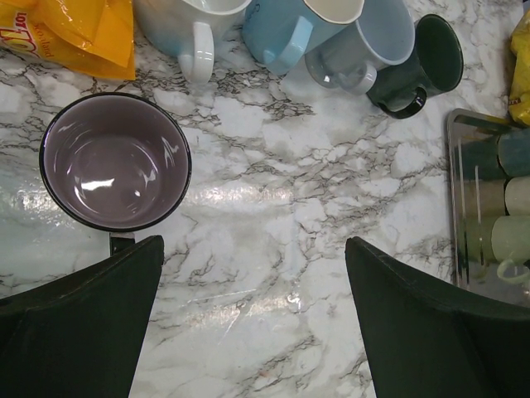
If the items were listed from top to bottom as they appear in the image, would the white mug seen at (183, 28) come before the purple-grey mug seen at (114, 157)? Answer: yes
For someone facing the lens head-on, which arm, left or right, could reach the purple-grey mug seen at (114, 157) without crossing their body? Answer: right
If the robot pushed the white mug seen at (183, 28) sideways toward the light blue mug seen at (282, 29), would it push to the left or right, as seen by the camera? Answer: right
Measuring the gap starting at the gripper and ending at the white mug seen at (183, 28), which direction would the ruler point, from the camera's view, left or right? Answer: left
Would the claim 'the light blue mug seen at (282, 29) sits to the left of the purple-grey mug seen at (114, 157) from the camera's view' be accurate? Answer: no
